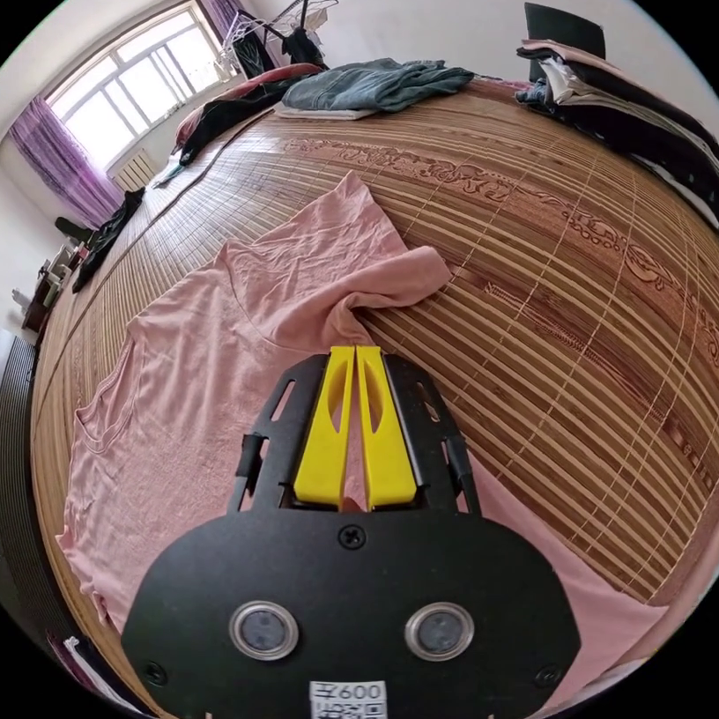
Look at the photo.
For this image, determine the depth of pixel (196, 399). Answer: Its depth is about 0.27 meters.
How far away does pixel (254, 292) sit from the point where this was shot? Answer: Looks like 0.30 meters.
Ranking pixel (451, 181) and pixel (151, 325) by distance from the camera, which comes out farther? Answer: Probably pixel (151, 325).
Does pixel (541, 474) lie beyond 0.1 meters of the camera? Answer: Yes
